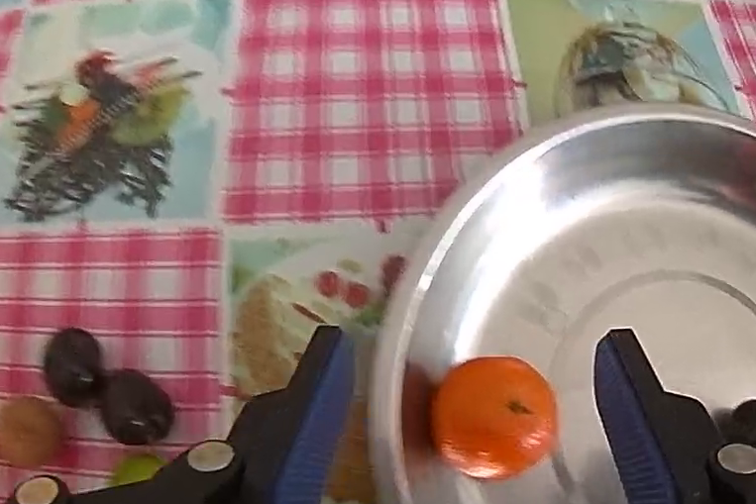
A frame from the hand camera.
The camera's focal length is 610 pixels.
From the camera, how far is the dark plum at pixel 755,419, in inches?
I'd estimate 7.6 in.
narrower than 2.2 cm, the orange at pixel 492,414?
No.
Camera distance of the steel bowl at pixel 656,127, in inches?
The depth is 9.2 in.
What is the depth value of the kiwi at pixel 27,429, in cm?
Somewhere near 15.3 cm.
